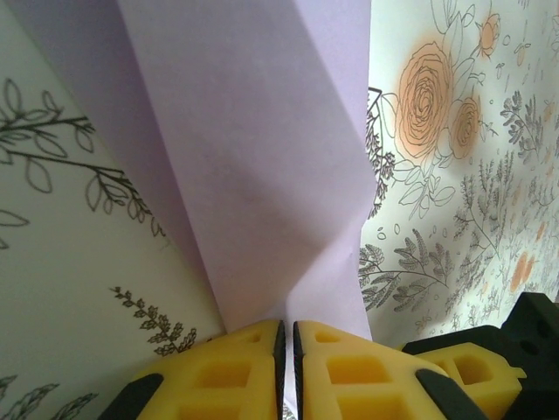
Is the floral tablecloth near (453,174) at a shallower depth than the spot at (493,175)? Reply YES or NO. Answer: YES
